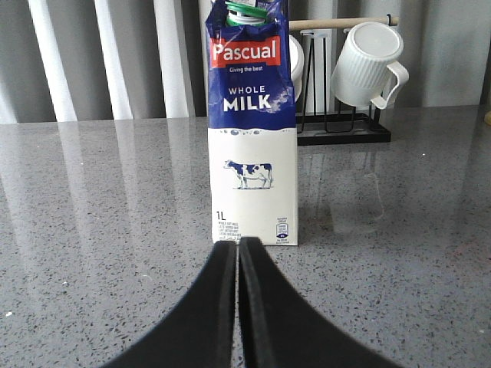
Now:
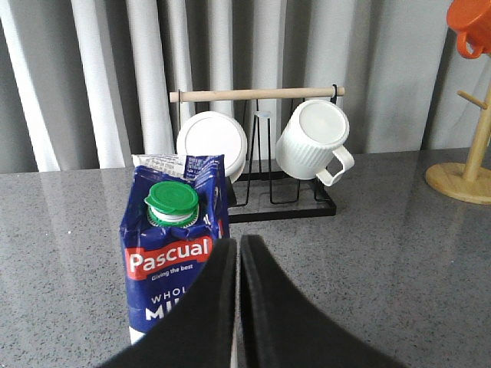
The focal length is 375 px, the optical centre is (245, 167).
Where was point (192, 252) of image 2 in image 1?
[263, 55]
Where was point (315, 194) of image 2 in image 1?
[370, 126]
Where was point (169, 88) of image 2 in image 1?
hidden
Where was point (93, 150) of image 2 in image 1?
[161, 104]
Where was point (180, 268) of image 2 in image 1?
[252, 68]
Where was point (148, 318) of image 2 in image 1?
[225, 109]
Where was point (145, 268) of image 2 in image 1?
[225, 57]
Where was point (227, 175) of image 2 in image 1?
hidden
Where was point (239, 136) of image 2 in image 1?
[297, 50]
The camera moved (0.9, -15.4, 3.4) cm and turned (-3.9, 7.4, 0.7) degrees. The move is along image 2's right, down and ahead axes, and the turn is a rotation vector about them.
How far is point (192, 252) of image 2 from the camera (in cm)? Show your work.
Match in image 1: (263, 55)
Lens distortion: small
With the camera's turn undone = (263, 55) rotated by (3.9, -7.4, -0.7) degrees = (213, 26)
Shift in y = 26 − 252 = -226 px
Pixels from centre = 26 − 167 = -141 px
Depth = (focal length × move down − pixels from centre × move ahead) ÷ shift = (375 × (-15.4) − (-141) × 3.4) ÷ (-226) = (-5775 − (-479.4)) ÷ (-226) = -5295.6 ÷ (-226) = 23.4 cm
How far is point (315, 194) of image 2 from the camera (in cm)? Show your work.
Match in image 1: (370, 126)
Lens distortion: small
With the camera's turn undone = (370, 126) rotated by (3.9, -7.4, -0.7) degrees = (318, 101)
Shift in y = 101 − 194 = -93 px
Pixels from centre = 101 − 167 = -66 px
Depth = (focal length × move down − pixels from centre × move ahead) ÷ shift = (375 × (-15.4) − (-66) × 3.4) ÷ (-93) = (-5775 − (-224.4)) ÷ (-93) = -5550.6 ÷ (-93) = 59.7 cm
